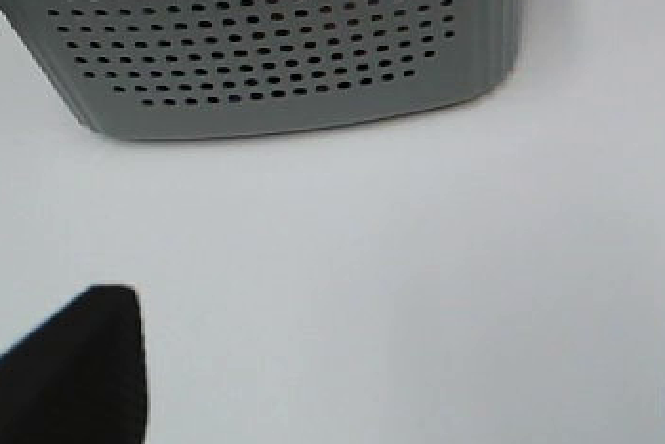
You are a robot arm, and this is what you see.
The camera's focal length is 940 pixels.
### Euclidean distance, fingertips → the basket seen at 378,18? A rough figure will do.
29 centimeters

